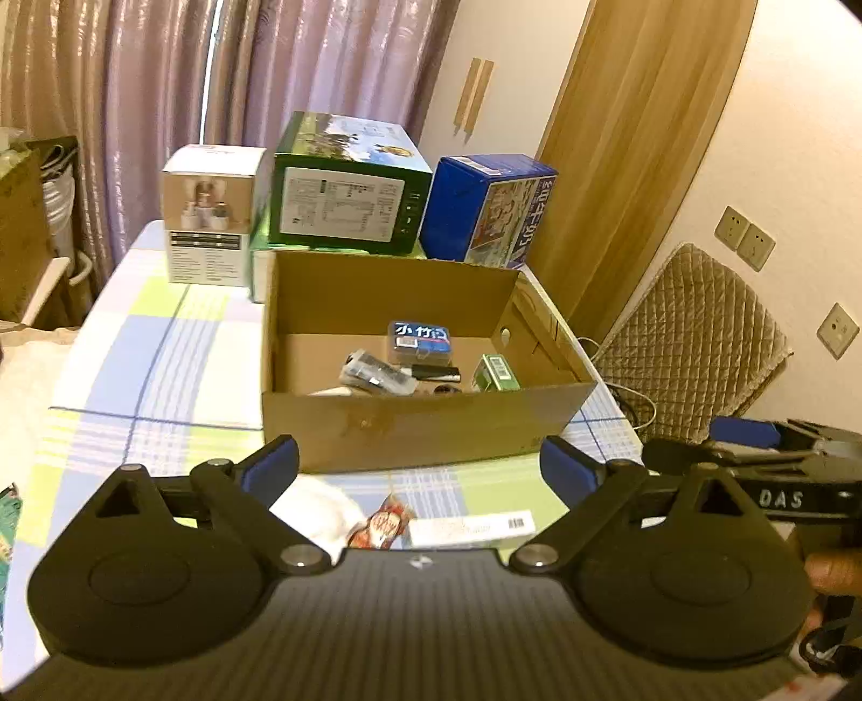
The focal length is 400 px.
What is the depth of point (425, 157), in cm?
133.8
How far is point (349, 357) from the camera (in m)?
0.485
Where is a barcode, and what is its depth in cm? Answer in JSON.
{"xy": [516, 523], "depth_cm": 35.7}
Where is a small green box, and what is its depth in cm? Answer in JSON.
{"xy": [497, 373], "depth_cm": 48.5}
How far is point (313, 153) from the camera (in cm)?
43.5
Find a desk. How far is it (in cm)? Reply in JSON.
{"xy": [162, 351], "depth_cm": 43.5}
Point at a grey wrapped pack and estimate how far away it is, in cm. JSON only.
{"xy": [377, 375], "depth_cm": 47.6}
